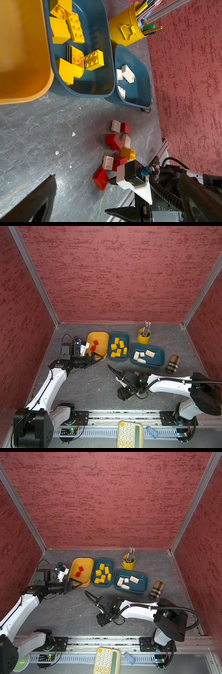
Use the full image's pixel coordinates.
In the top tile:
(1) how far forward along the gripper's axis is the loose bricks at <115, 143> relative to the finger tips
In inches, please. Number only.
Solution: 8
